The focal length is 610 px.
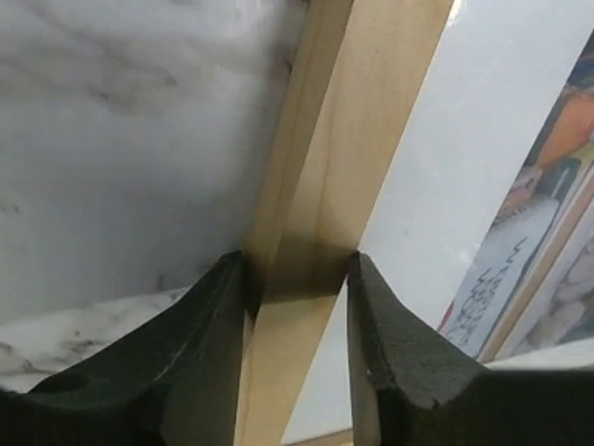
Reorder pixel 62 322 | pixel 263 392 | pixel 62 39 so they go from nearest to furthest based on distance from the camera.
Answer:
pixel 62 39 < pixel 62 322 < pixel 263 392

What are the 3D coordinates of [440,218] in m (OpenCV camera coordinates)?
(0.040, -0.001, 0.170)

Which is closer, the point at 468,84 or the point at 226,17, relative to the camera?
the point at 226,17

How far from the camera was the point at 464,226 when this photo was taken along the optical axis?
17.6 cm

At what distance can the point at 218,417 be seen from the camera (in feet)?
0.34

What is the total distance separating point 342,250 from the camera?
0.14 metres

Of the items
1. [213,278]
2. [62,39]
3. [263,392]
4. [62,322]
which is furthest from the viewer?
[263,392]

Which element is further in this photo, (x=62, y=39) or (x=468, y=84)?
(x=468, y=84)

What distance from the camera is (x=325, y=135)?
0.12 m

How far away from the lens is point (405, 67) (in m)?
0.12

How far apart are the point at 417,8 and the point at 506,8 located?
0.03 m

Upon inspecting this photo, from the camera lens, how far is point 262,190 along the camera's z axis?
14.0 centimetres

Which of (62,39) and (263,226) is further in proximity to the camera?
(263,226)

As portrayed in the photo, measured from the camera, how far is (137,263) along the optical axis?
0.14m

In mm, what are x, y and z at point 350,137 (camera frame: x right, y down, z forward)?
(11, -17, 123)

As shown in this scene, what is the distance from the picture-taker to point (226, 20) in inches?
4.39

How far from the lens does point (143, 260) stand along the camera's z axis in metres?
0.14

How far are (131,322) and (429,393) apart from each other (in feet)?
0.41

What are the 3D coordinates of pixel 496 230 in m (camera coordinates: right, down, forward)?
(0.061, 0.002, 0.185)

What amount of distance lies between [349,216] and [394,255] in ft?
0.13

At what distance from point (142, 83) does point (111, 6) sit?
0.01m

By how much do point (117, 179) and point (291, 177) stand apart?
0.04m
